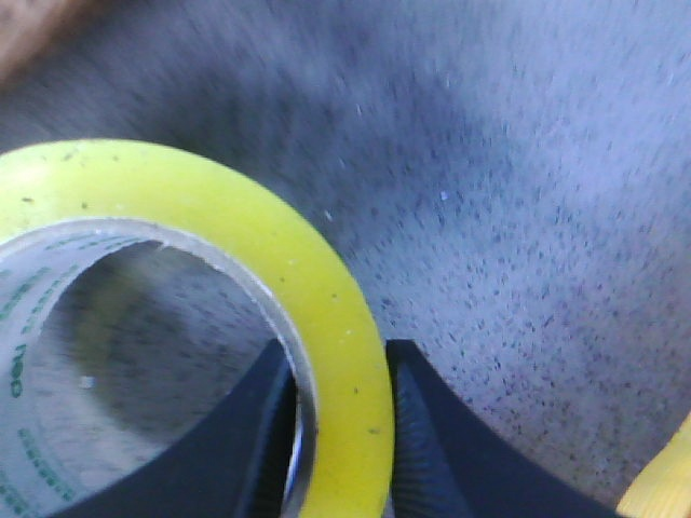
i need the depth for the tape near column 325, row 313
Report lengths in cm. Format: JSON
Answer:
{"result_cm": 9.7}
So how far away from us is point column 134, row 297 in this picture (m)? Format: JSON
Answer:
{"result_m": 0.199}
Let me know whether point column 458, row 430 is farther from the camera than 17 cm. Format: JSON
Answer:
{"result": false}
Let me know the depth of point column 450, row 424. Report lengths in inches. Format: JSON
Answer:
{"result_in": 3.1}
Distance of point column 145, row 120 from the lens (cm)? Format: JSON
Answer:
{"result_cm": 20.9}
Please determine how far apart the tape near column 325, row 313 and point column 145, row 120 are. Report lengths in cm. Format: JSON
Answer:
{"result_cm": 14.8}
